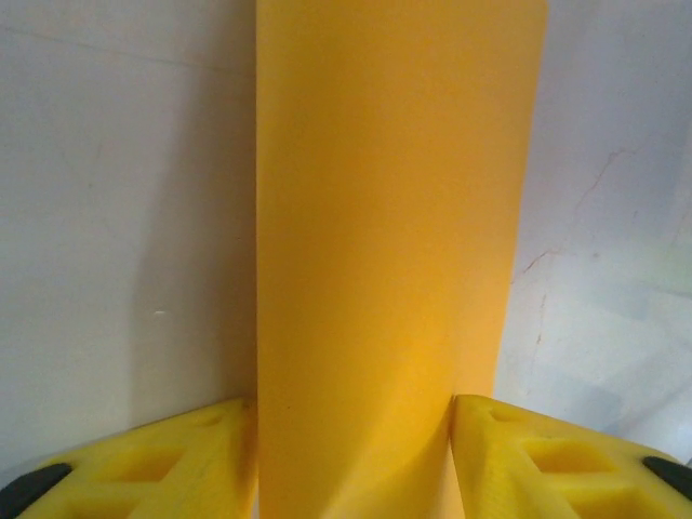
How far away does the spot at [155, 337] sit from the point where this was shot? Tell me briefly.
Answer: It's 7.8 cm away.
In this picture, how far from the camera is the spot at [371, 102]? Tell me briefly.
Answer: Looks like 7.5 cm.
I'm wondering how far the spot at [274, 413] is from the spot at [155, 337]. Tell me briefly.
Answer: Around 2.7 cm.
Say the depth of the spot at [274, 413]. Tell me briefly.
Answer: 8.4 cm.
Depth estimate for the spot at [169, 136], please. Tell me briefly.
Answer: Around 7.2 cm.
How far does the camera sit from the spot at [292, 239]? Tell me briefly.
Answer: Maybe 7.8 cm.
